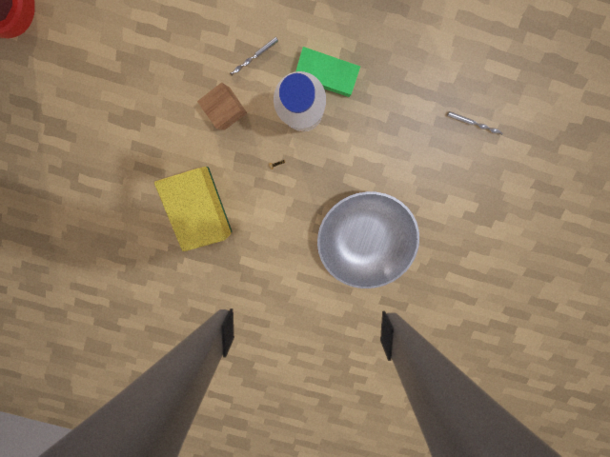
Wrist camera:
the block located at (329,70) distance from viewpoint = 378 millimetres.
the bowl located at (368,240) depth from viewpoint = 451 millimetres.
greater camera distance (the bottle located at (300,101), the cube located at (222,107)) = The cube.
